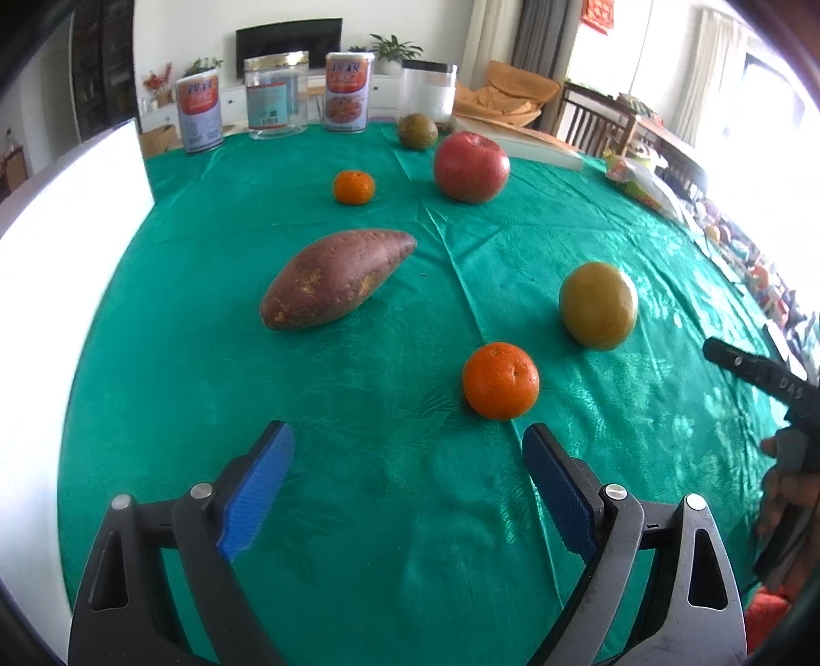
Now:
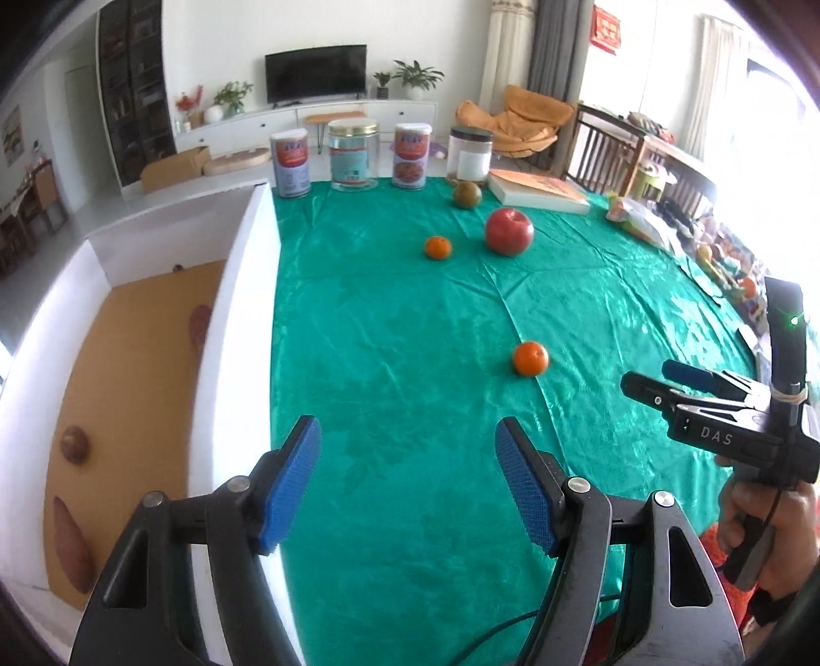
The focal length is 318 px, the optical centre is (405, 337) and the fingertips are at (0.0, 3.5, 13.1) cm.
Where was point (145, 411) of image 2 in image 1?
out of view
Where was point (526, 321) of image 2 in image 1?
[495, 302]
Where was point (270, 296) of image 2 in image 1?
[108, 268]
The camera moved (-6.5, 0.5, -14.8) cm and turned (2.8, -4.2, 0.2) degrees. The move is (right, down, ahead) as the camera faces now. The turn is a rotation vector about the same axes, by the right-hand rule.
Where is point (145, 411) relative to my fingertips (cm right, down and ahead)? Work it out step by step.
Match in image 1: out of view, so can't triangulate
Depth by eye: about 21.3 cm
Right of the camera: about -24.0 cm
Down from the camera: about 6.8 cm
Offset = (right, down, depth) - fingertips = (-24.0, 6.8, 21.3) - (0.0, 3.5, 13.1) = (-24.0, 3.3, 8.2) cm
Between the fingers? no
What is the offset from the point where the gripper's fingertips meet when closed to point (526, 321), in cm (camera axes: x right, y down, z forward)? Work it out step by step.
Match in image 1: (495, 302)
Lens distortion: small
Corrected for the turn = (495, 302) rotated by (-2.8, 4.2, -0.2) degrees = (520, 317)
Disparity in x = 520 - 526 = -6 px, too small to triangulate
Depth by eye: about 32.3 cm
Right of the camera: about 13.0 cm
Down from the camera: about -1.7 cm
Offset = (right, down, depth) - fingertips = (13.0, -1.7, 32.3) - (0.0, 3.5, 13.1) = (13.0, -5.2, 19.2) cm
Between the fingers? no
